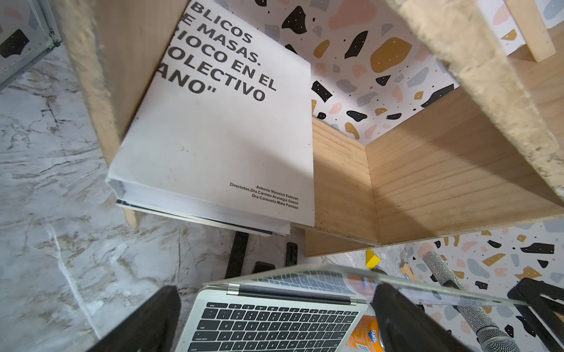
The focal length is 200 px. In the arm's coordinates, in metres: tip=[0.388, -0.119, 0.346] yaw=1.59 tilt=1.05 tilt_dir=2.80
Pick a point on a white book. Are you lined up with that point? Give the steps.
White book: pixel (212, 162)
Going straight down, the gripper lands at: (197, 294)
Error right in the picture: about -0.032 m (measured parallel to the ground, though from here the point appears right of the landing spot)
Error up in the picture: about 0.084 m
Picture right, in the arm's axes = (cos(yaw), sin(yaw)) = (cos(1.59), sin(1.59)) = (-0.019, 1.000)
Picture up, in the arm's axes = (-sin(yaw), cos(yaw)) = (-1.000, -0.019)
Move = error right * picture right + error up * picture up = -0.032 * (-0.019, 1.000) + 0.084 * (-1.000, -0.019) = (-0.083, -0.034) m
Target = tip + move = (0.388, -0.119) + (-0.083, -0.034) = (0.305, -0.153) m
Length of the move = sqrt((-0.083)^2 + (-0.034)^2) = 0.090 m
Lined up (within 0.02 m)? 0.090 >= 0.02, so no
